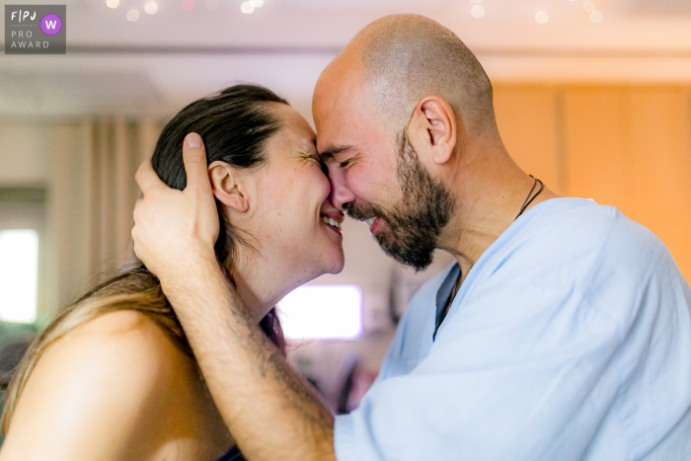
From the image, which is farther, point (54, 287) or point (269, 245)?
point (54, 287)

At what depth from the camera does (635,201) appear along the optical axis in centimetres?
328

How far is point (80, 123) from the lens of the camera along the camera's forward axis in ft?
10.7

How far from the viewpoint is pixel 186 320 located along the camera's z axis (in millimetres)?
889

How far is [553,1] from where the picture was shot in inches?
103

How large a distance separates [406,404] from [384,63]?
73cm

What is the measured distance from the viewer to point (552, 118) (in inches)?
129

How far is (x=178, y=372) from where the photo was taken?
2.99ft

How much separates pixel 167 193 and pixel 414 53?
59cm

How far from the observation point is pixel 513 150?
10.8 ft

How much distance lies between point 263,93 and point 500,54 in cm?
205

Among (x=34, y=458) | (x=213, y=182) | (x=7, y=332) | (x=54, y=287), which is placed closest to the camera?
(x=34, y=458)

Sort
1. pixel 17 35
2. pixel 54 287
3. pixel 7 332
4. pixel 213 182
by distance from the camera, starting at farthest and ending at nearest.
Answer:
pixel 54 287, pixel 7 332, pixel 17 35, pixel 213 182

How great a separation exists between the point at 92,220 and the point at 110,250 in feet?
0.65

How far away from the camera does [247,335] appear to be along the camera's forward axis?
2.87 ft

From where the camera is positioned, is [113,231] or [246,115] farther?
[113,231]

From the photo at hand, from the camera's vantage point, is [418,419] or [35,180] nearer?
[418,419]

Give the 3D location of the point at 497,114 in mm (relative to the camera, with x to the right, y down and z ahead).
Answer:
(895, -688, 3287)

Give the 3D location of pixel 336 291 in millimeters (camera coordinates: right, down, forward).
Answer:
(-55, 359, 3262)

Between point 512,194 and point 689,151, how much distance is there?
9.15 ft

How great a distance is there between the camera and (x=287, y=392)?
83cm

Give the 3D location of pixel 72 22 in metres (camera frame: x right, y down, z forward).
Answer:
(-1.26, -0.97, 2.58)

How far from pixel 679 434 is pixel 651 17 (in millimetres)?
2444
